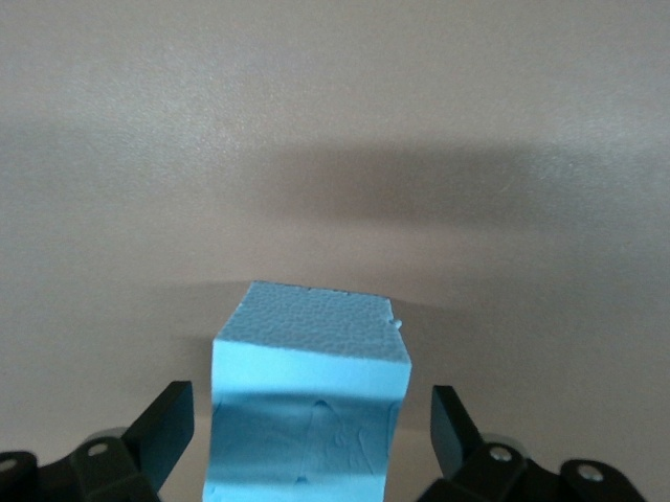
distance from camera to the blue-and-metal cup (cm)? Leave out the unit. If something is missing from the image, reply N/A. N/A
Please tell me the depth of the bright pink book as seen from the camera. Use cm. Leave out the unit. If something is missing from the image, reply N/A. N/A
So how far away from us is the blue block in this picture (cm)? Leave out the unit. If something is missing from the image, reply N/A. 12.6
